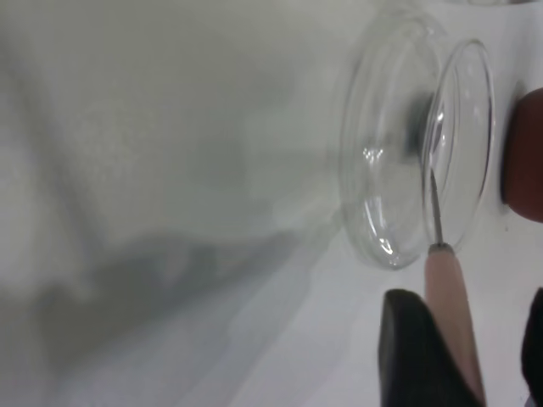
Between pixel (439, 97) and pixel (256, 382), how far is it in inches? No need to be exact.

6 inches

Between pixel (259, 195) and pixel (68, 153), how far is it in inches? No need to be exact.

2 inches

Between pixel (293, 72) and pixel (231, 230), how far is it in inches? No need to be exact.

2 inches

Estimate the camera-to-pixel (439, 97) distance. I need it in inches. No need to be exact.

9 inches

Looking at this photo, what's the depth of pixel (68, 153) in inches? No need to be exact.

3 inches

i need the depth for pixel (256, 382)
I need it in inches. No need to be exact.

6 inches

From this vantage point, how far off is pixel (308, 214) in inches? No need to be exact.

6 inches

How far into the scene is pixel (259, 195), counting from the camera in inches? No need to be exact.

5 inches

